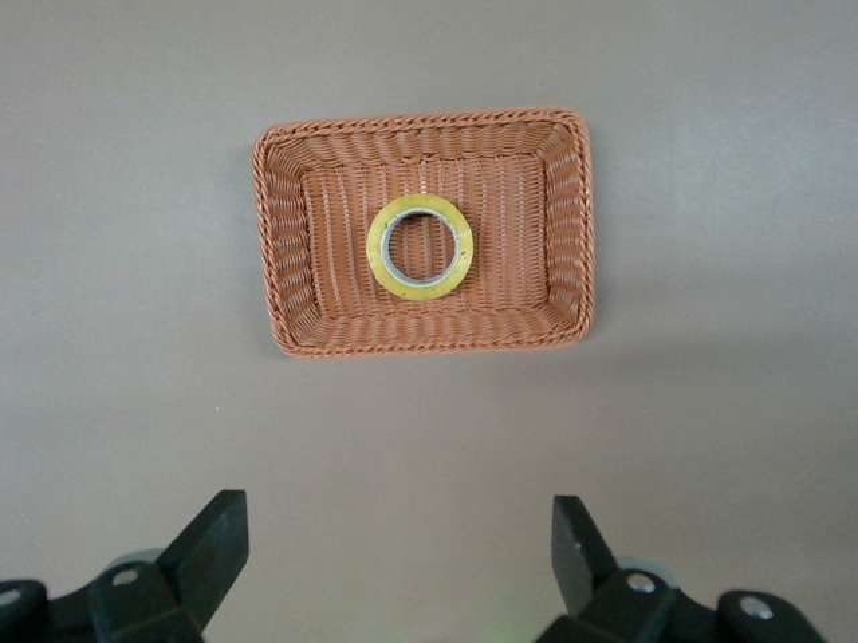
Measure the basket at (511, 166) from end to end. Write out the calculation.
Actual size: about 34.2 cm
Opposite edges: (262, 243), (591, 224)
Size in pixels = sqrt((591 - 262)^2 + (243 - 224)^2) = 330 px
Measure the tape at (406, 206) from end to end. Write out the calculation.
Actual size: about 11.1 cm
Opposite edges: (366, 247), (472, 247)
Size in pixels = 472 - 366 = 106 px
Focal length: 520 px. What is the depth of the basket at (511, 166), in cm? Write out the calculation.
Depth = focal length * actual size / size in pixels = 520 * 34.2 / 330 = 53.9 cm
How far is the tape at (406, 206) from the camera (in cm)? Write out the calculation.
Depth = focal length * actual size / size in pixels = 520 * 11.1 / 106 = 54.5 cm
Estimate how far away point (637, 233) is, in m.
0.589
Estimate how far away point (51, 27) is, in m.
0.569
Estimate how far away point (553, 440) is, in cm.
62.9
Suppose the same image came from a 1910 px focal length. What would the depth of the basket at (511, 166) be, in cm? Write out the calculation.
Depth = focal length * actual size / size in pixels = 1910 * 34.2 / 330 = 197.9 cm
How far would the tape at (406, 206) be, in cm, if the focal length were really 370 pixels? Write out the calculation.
Depth = focal length * actual size / size in pixels = 370 * 11.1 / 106 = 38.7 cm
